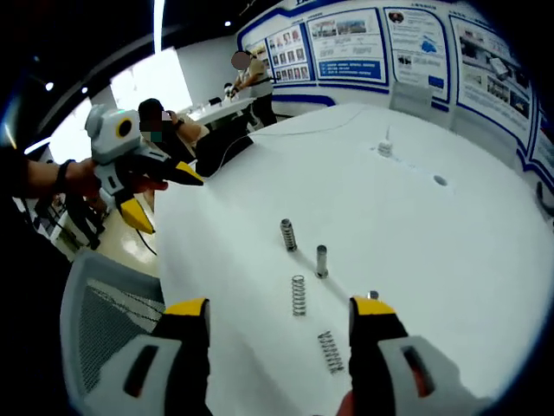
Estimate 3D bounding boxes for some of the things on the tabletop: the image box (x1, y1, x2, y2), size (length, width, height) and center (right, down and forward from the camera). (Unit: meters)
- metal bolt: [316, 245, 328, 278]; [0.014, 0.011, 0.058]; [0.054, 0.066, 0.205] m

